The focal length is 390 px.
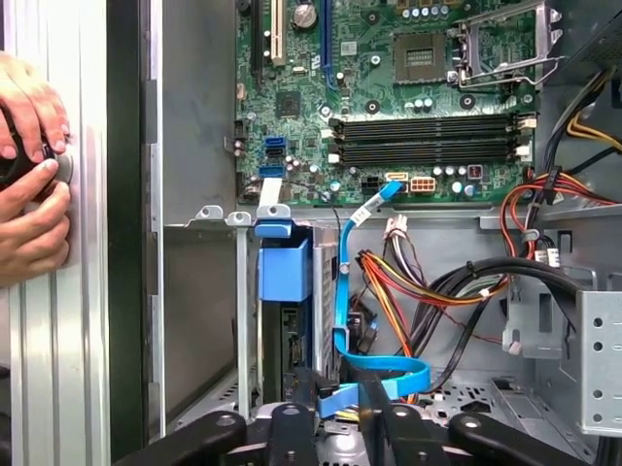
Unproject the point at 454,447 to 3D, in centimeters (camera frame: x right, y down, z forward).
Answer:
(3.9, 5.7, 10.5)

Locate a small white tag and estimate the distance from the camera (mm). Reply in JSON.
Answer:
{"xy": [360, 214], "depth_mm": 277}

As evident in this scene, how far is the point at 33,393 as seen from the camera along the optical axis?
41.2cm

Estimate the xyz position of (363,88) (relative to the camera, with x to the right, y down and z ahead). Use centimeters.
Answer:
(4.5, -12.6, 32.4)

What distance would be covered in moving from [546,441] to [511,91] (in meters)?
0.246

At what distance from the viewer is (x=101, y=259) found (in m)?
0.396

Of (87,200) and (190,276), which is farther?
(87,200)

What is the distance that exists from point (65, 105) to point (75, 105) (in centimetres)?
1.2

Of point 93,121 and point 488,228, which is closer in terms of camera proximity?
point 488,228

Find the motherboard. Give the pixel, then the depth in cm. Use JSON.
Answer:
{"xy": [390, 107], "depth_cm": 32.0}

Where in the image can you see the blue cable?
[342, 281]

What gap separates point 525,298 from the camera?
0.262 metres

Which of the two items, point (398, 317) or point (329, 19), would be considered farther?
point (329, 19)

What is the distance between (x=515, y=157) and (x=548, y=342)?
140 mm

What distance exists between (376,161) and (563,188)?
135 millimetres

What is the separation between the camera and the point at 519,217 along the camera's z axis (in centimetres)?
30.1

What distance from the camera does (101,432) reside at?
400 mm

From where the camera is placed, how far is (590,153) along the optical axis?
0.981 ft

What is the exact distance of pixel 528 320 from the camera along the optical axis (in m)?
0.261

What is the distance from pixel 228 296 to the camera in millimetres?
339
